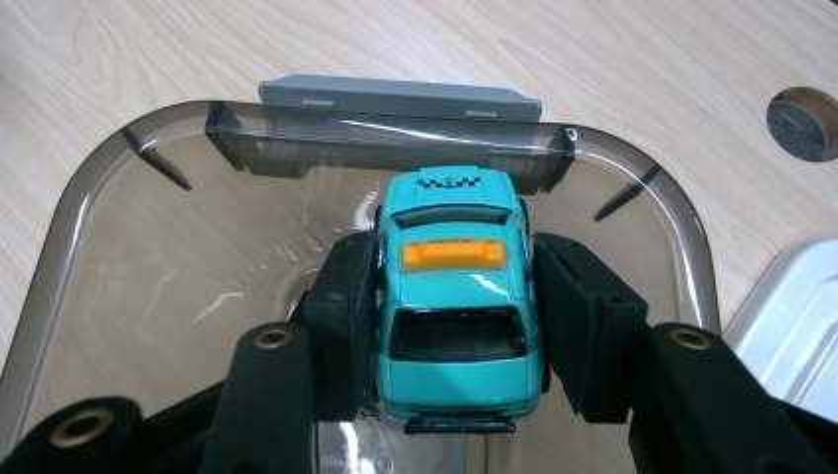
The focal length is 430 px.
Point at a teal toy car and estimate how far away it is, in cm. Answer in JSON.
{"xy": [453, 297], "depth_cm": 8.6}
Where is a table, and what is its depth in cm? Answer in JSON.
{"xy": [149, 60], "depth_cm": 26.8}
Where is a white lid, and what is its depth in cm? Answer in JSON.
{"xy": [789, 316], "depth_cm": 21.8}
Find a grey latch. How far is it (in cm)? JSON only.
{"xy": [396, 97], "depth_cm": 13.1}
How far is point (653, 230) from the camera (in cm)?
11.1
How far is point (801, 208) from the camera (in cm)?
24.1
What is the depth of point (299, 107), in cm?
12.3
